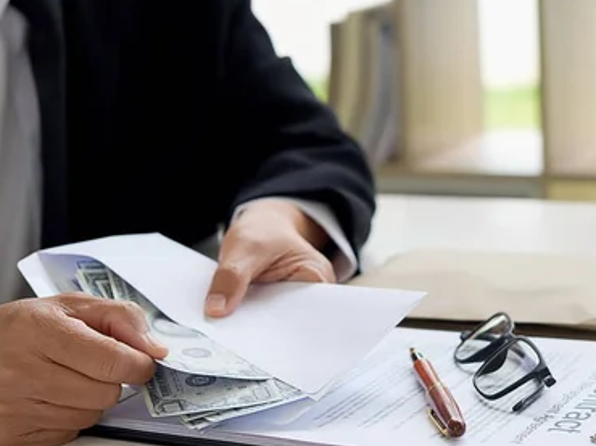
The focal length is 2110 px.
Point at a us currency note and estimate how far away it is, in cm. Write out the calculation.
Position in the image: (171, 332)
Opposite edges: (78, 266), (268, 379)
Size in pixels = √((268 − 78)² + (379 − 266)²) = 221 px
Physical size ≈ 13.4 cm
Distance = focal length × physical size ÷ size in pixels = 2110 × 13.4 ÷ 221 = 127.9 cm
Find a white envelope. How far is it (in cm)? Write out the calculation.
Position in the image: (264, 314)
Opposite edges: (23, 260), (377, 343)
Size in pixels = √((377 − 23)² + (343 − 260)²) = 364 px
Physical size ≈ 22.8 cm
Distance = focal length × physical size ÷ size in pixels = 2110 × 22.8 ÷ 364 = 132.2 cm
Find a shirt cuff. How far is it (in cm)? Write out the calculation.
Position in the image: (331, 229)
Opposite edges: (273, 197), (358, 263)
Size in pixels = √((358 − 273)² + (263 − 197)²) = 108 px
Physical size ≈ 7.9 cm
Distance = focal length × physical size ÷ size in pixels = 2110 × 7.9 ÷ 108 = 154.3 cm
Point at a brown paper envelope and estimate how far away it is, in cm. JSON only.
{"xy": [529, 289], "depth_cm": 142.8}
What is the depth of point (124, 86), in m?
1.632
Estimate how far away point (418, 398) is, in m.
1.243
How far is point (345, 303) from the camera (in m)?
1.327
